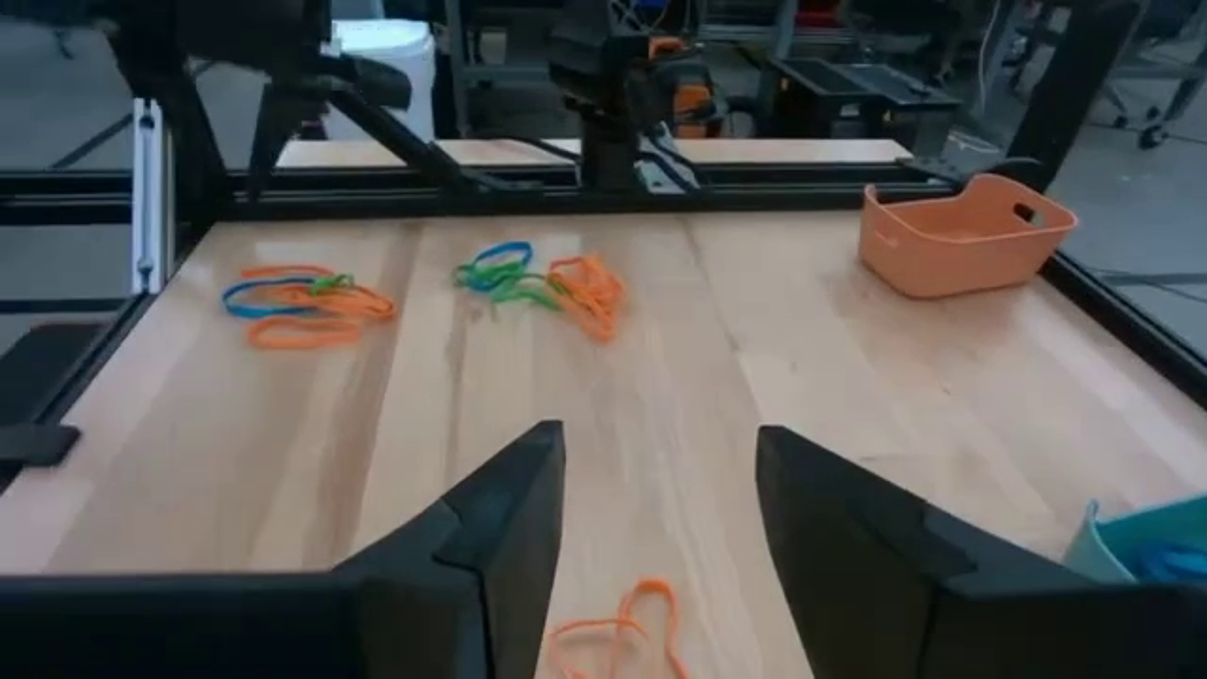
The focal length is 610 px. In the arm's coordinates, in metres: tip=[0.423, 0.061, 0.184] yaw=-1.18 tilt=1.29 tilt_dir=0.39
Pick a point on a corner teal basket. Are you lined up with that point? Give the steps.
Corner teal basket: pixel (1107, 566)
Going straight down, the gripper lands: below the image
Error right in the image ≈ 0.193 m
Error up in the image ≈ 0.066 m
Image right, in the arm's axes = (cos(yaw), sin(yaw)) = (cos(-1.18), sin(-1.18)) = (0.381, -0.925)
Image up, in the arm's axes = (-sin(yaw), cos(yaw)) = (0.925, 0.381)
Move = error right × image right + error up × image up = 0.193 × (0.381, -0.925) + 0.066 × (0.925, 0.381) = (0.135, -0.153) m
New position = tip + move = (0.423, 0.061) + (0.135, -0.153) = (0.558, -0.092) m
Length of the move = √(0.135² + (-0.153)²) = 0.204 m
Lined up (within 0.02 m)? 0.204 ≥ 0.02, so no
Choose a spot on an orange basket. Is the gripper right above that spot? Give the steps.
Orange basket: pixel (945, 246)
Going straight down, the gripper lands: below the image
Error right in the image ≈ 0.241 m
Error up in the image ≈ 0.329 m
Image right, in the arm's axes = (cos(yaw), sin(yaw)) = (cos(-1.18), sin(-1.18)) = (0.381, -0.925)
Image up, in the arm's axes = (-sin(yaw), cos(yaw)) = (0.925, 0.381)
Move = error right × image right + error up × image up = 0.241 × (0.381, -0.925) + 0.329 × (0.925, 0.381) = (0.396, -0.098) m
New position = tip + move = (0.423, 0.061) + (0.396, -0.098) = (0.819, -0.037) m
Length of the move = √(0.396² + (-0.098)²) = 0.408 m
Lined up (within 0.02 m)? 0.408 ≥ 0.02, so no
